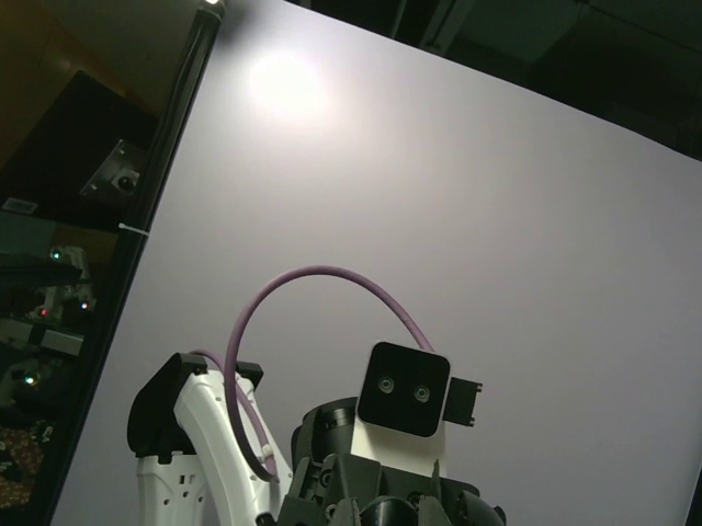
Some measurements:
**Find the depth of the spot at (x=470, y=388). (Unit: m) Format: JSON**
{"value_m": 0.241}

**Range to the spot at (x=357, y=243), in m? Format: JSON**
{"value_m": 0.735}

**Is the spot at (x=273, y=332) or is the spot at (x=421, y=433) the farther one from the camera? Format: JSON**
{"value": "spot at (x=273, y=332)"}

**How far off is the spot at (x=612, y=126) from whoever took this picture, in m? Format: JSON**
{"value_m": 0.762}

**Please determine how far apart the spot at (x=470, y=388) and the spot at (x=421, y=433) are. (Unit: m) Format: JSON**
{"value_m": 0.034}

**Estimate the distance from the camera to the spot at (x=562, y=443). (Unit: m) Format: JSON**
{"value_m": 0.758}

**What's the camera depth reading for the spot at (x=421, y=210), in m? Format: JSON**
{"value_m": 0.741}

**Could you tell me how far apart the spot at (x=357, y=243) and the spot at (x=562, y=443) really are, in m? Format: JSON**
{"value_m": 0.471}

